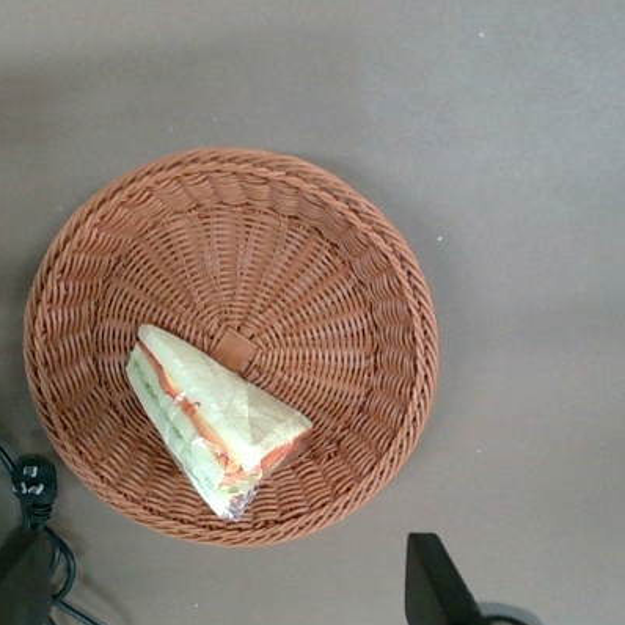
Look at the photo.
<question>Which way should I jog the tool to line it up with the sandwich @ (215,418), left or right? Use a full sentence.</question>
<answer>To line up with the sandwich @ (215,418), the gripper must shift left.</answer>
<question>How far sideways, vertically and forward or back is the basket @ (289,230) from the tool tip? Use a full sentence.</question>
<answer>Reaching the basket @ (289,230) means the fingers travel 23 millimetres right, 89 millimetres up and 296 millimetres forward.</answer>
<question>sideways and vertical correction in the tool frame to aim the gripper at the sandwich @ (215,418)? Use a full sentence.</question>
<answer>The alignment correction needed for the sandwich @ (215,418) in gripper coordinates is 26 millimetres left and 31 millimetres down.</answer>
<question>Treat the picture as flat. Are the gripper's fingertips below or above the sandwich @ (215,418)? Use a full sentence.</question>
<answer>The gripper's fingertips appear below the sandwich @ (215,418) in the picture.</answer>
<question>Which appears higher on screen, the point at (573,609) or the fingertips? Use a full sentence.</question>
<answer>The fingertips are higher in the photo.</answer>
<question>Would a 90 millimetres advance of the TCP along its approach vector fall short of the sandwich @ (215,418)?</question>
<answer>Yes</answer>
